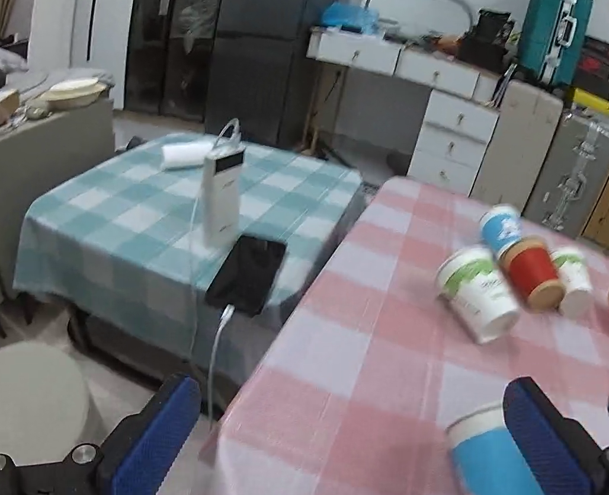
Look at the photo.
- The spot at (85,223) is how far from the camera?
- 0.578 meters
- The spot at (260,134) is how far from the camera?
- 2.016 meters
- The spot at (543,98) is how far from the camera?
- 1.372 meters
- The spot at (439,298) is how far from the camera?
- 0.397 meters
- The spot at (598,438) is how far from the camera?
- 0.232 meters
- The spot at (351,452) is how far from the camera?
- 0.227 meters
